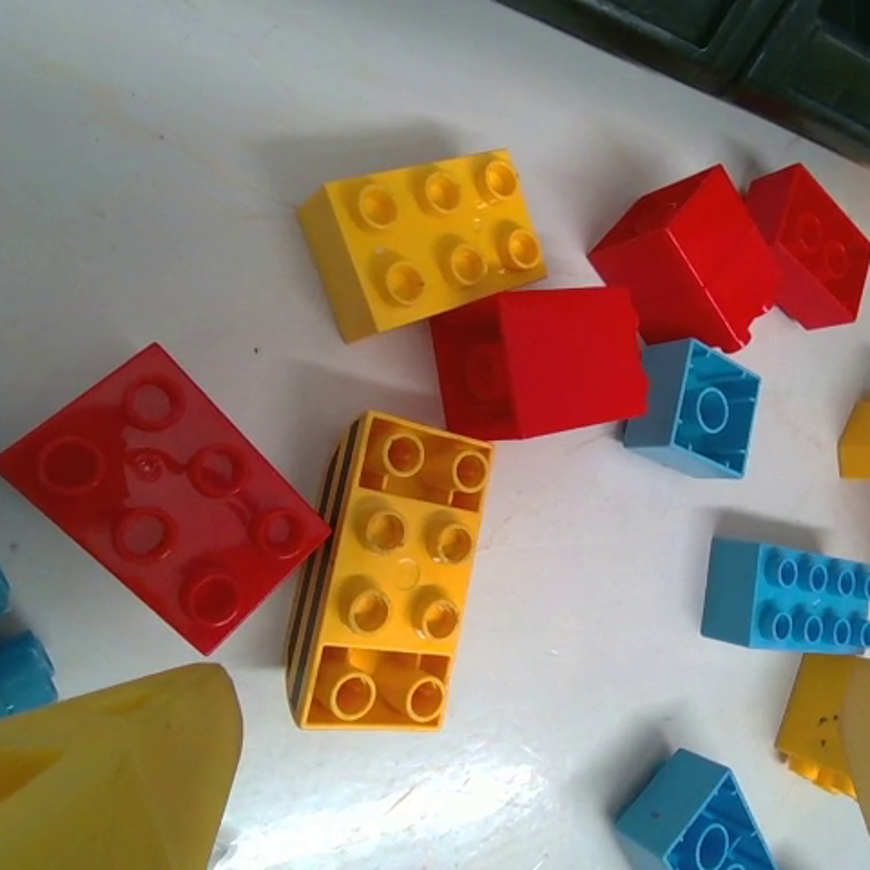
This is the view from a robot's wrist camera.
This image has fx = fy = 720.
How far does the TCP still need to travel forward to reach the level of the long yellow lego @ (374,626)?
A) 9 cm B) 4 cm
-> B) 4 cm
How far does the TCP still need to travel forward to reach the level of the blue brick @ (773,597)?
A) 11 cm B) 6 cm C) 3 cm
-> A) 11 cm
How far does the TCP still need to travel forward to reach the level of the yellow brick @ (423,240)?
A) 5 cm B) 3 cm C) 9 cm D) 14 cm
-> C) 9 cm
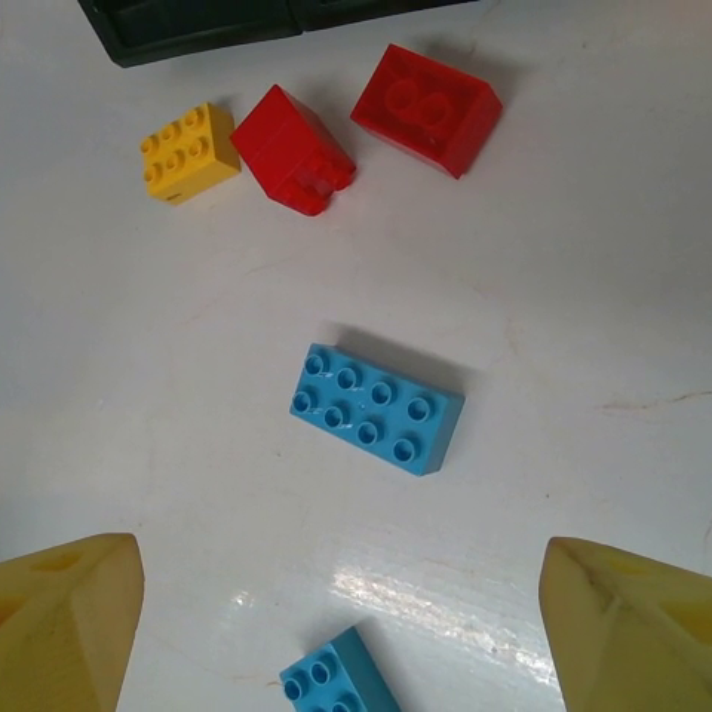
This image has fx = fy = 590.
How far does the TCP still need to travel forward to reach the level of the blue lego @ (338,678)?
A) 8 cm B) 21 cm C) 11 cm D) 15 cm
-> A) 8 cm
How far does the TCP still need to travel forward to reach the level of the blue brick @ (387,414)?
A) 6 cm B) 12 cm
-> B) 12 cm
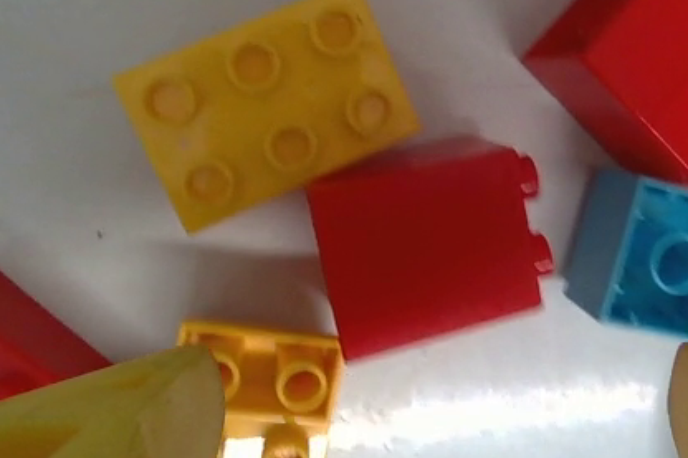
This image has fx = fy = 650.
How far does the TCP still need to travel forward to reach the level of the long yellow lego @ (288,96)?
A) 7 cm B) 4 cm
-> B) 4 cm
How far does the TCP still need to travel forward to reach the level of the yellow brick @ (280,377)?
-> 2 cm
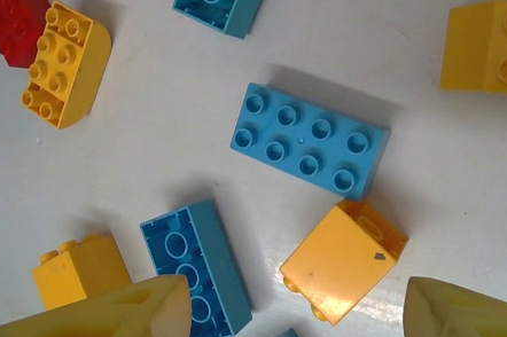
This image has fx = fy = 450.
How far does the TCP still need to travel forward to reach the level of the red block @ (14,5)?
A) 10 cm B) 19 cm
-> B) 19 cm
How far does the TCP still need to travel forward to reach the level of the yellow lego @ (353,247)?
A) 3 cm B) 4 cm C) 7 cm
-> C) 7 cm
